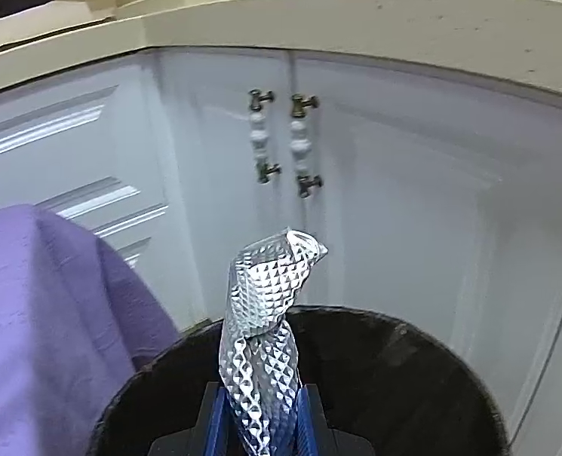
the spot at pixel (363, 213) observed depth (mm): 492
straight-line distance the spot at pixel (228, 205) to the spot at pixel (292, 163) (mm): 230
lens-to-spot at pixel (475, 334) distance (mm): 403
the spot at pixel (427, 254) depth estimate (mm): 431
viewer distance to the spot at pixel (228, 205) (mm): 764
